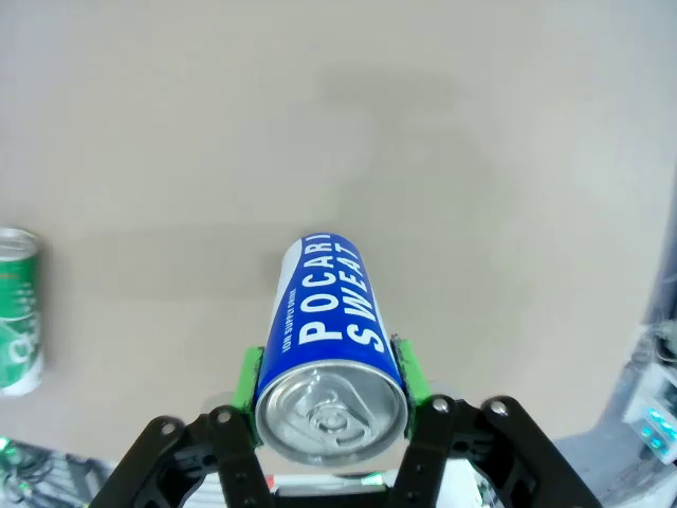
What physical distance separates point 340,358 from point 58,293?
10.63 inches

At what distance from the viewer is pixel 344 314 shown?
14.4 centimetres

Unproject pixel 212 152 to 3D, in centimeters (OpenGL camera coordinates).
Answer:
(-8.3, 7.0, -23.3)

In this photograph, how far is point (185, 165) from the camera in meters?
0.234

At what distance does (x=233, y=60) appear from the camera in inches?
8.40

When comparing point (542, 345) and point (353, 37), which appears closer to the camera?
point (353, 37)

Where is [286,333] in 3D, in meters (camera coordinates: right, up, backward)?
(-0.019, -0.027, -0.136)

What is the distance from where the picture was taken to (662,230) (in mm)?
291

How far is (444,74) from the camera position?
0.748ft

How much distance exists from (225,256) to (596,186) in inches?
11.84

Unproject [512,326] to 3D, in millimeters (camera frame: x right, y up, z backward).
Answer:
(148, -56, -301)

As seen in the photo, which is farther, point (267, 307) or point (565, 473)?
point (267, 307)

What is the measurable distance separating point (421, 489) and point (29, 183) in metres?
0.318

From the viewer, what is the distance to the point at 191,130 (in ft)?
0.743

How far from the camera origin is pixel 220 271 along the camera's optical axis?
262 millimetres

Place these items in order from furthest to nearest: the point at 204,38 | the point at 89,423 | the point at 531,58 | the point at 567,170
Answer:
the point at 89,423
the point at 567,170
the point at 531,58
the point at 204,38

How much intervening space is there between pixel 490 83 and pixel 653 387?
2158mm

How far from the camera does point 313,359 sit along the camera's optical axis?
0.116 metres

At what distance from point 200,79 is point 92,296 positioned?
0.608ft

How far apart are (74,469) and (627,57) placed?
890mm

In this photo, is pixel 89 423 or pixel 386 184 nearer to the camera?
pixel 386 184

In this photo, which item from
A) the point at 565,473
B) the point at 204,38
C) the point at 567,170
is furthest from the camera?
the point at 567,170

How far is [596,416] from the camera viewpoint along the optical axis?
0.366m
